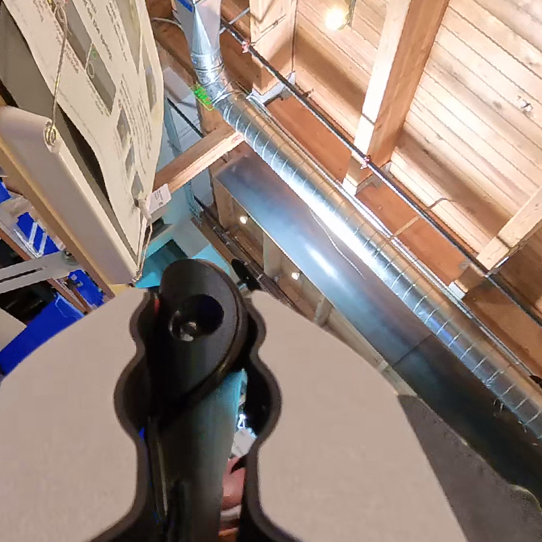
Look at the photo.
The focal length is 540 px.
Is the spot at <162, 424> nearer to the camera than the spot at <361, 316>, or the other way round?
spot at <162, 424>

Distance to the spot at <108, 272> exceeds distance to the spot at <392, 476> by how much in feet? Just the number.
1.2

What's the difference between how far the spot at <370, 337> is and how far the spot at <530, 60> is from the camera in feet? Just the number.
4.8

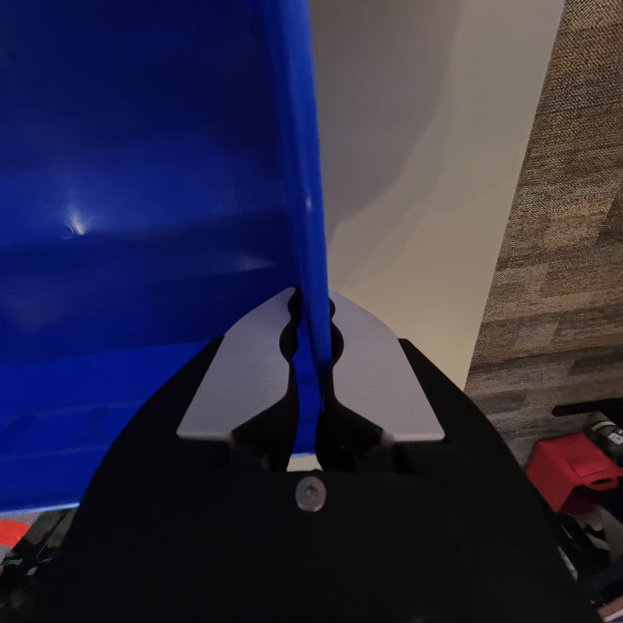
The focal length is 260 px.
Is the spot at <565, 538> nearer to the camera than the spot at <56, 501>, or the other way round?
spot at <56, 501>

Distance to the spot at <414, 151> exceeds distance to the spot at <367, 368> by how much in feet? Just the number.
0.2

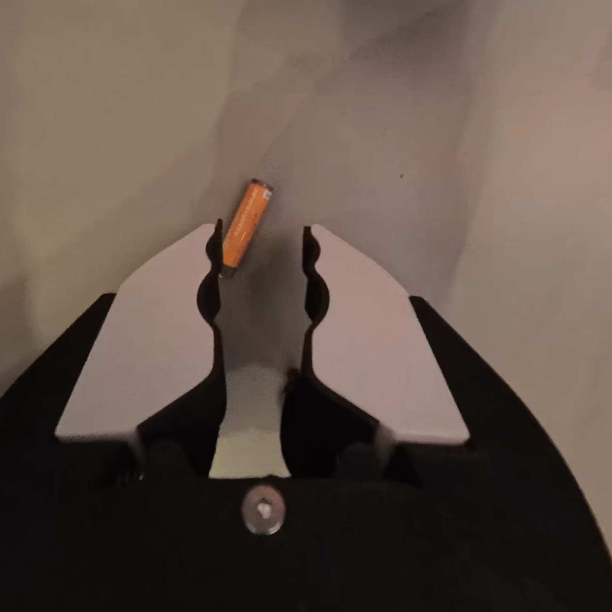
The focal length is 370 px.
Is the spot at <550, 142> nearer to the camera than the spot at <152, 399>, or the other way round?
spot at <152, 399>

